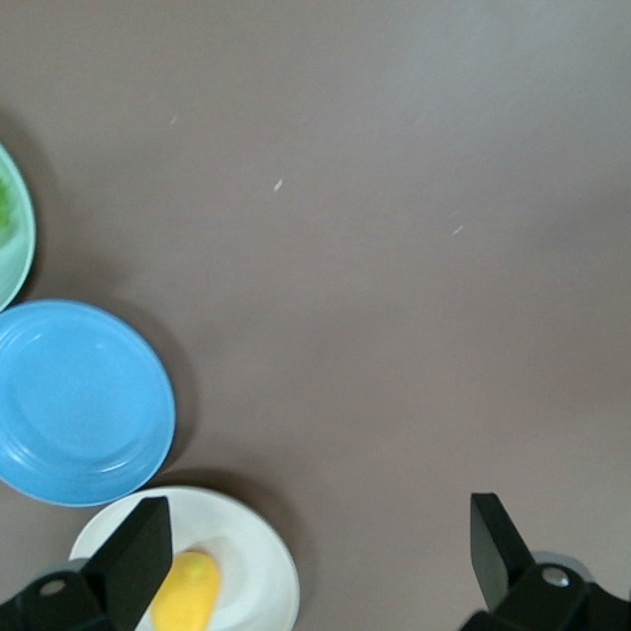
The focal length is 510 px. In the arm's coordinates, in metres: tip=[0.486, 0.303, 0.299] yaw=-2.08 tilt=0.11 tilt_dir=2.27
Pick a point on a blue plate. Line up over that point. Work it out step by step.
Blue plate: pixel (66, 408)
Spot straight below the gripper: (352, 311)
Error right in the picture ≈ -0.268 m
Error up in the picture ≈ -0.089 m
Picture right, in the arm's axes = (cos(yaw), sin(yaw)) = (cos(-2.08), sin(-2.08)) = (-0.487, -0.873)
Picture up, in the arm's axes = (-sin(yaw), cos(yaw)) = (0.873, -0.487)
Move = error right × picture right + error up × picture up = -0.268 × (-0.487, -0.873) + (-0.089) × (0.873, -0.487) = (0.053, 0.277) m
Target = tip + move = (0.486, 0.303) + (0.053, 0.277) = (0.539, 0.580) m
Distance to move = √(0.053² + 0.277²) = 0.282 m
Already lined up (within 0.02 m)? 0.282 ≥ 0.02, so no
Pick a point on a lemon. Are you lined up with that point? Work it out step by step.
Lemon: pixel (186, 598)
Spot straight below the gripper: (352, 311)
Error right in the picture ≈ -0.153 m
Error up in the picture ≈ -0.256 m
Picture right, in the arm's axes = (cos(yaw), sin(yaw)) = (cos(-2.08), sin(-2.08)) = (-0.487, -0.873)
Picture up, in the arm's axes = (-sin(yaw), cos(yaw)) = (0.873, -0.487)
Move = error right × picture right + error up × picture up = -0.153 × (-0.487, -0.873) + (-0.256) × (0.873, -0.487) = (-0.149, 0.258) m
Target = tip + move = (0.486, 0.303) + (-0.149, 0.258) = (0.337, 0.561) m
Distance to move = √((-0.149)² + 0.258²) = 0.298 m
Lined up (within 0.02 m)? 0.298 ≥ 0.02, so no
